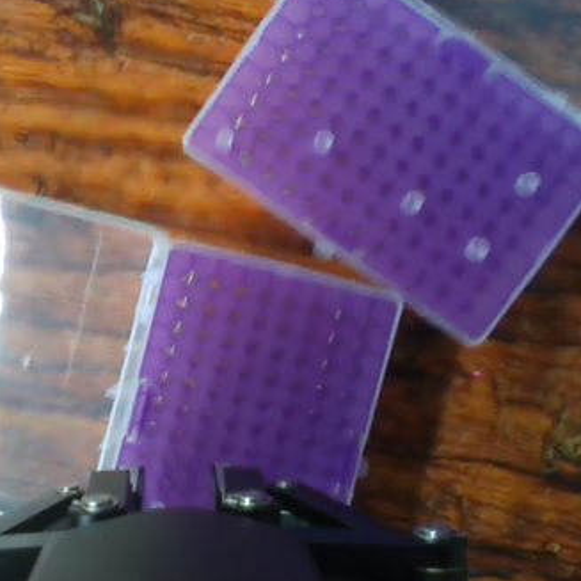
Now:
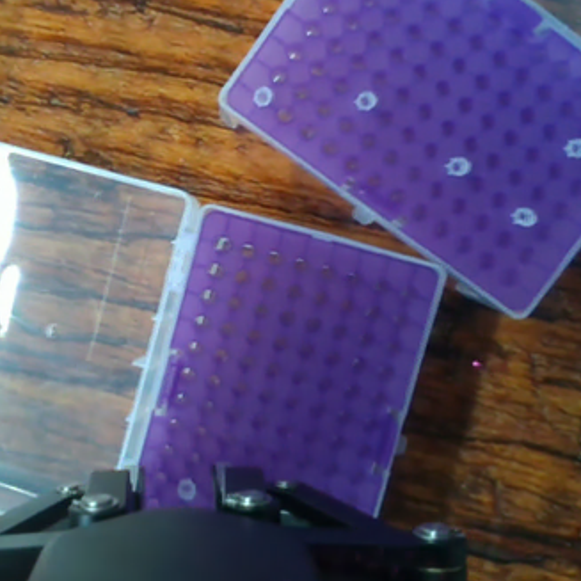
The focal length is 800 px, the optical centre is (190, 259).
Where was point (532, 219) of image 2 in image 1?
[485, 250]
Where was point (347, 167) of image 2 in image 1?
[306, 204]
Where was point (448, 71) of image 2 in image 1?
[402, 114]
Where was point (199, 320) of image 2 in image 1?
[170, 350]
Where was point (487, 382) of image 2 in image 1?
[452, 402]
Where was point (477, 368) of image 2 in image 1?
[441, 389]
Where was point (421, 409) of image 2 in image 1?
[388, 430]
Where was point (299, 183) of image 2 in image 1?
[264, 216]
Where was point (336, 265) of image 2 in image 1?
[298, 298]
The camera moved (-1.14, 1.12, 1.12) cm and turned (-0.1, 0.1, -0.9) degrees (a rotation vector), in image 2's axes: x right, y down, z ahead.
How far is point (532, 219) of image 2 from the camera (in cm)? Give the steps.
In image 1: (485, 250)
Lens distortion: small
Corrected for the turn = (485, 250) rotated by (0.1, -0.1, 0.9) degrees = (484, 253)
Shift in x = 484 - 532 = -48 px
Pixels from centre = 484 - 190 = 294 px
Depth = (focal length × move right - pixels from centre × move ahead) / shift = (800 × (-1.14) - 294 × 1.12) / (-48) = (-912 - 329.28) / (-48) = -1241.28 / (-48) = 25.9 cm
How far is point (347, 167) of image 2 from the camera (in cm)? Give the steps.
In image 1: (306, 204)
Lens distortion: small
Corrected for the turn = (306, 204) rotated by (0.1, -0.1, 0.9) degrees = (305, 204)
Shift in x = 305 - 347 = -42 px
Pixels from centre = 305 - 190 = 115 px
Depth = (focal length × move right - pixels from centre × move ahead) / shift = (800 × (-1.14) - 115 × 1.12) / (-42) = (-912 - 128.8) / (-42) = -1040.8 / (-42) = 24.8 cm
